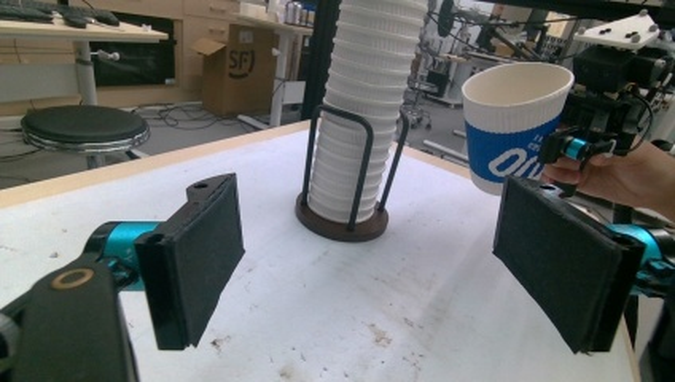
> Which half of the photo could you skip when looking for the part of the cardboard box at (236, 66), right or left?
right
> Suppose the right side of the image were blacked out. Would the held cup be hidden?
yes
